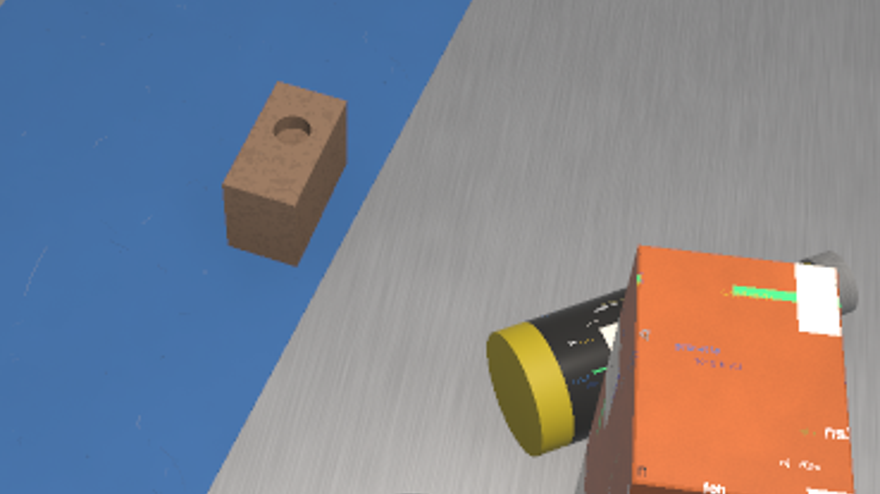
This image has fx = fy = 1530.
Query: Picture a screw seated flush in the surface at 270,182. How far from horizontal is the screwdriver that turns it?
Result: roughly 89°
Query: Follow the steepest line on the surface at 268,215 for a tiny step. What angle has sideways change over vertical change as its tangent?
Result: roughly 0°
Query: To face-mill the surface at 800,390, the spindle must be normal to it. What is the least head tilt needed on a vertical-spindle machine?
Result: roughly 0°
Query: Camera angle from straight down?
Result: roughly 36°
